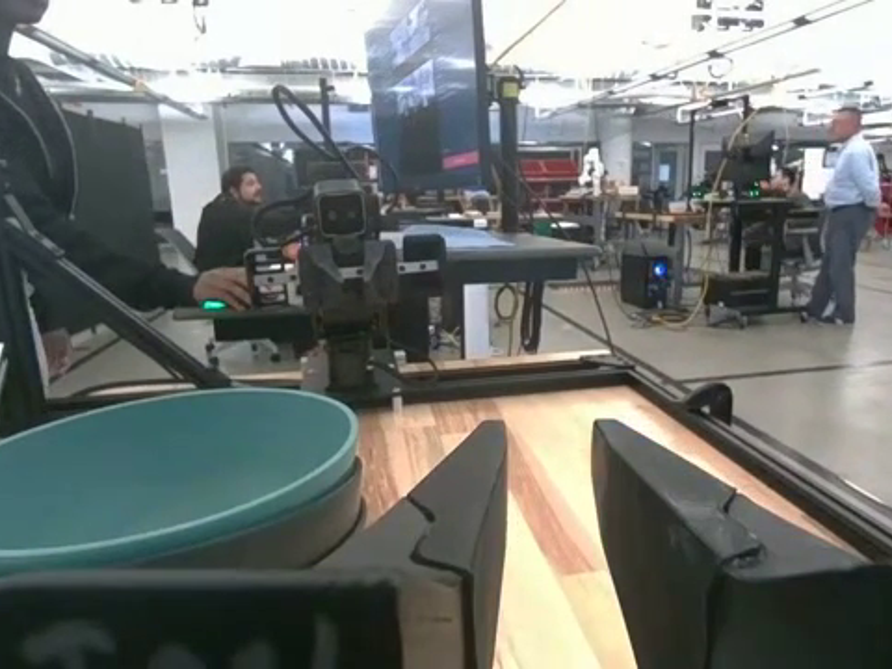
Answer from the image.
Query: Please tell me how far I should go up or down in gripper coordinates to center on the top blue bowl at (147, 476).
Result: 4.0 in down
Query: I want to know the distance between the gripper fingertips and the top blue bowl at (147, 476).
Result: 9.6 in
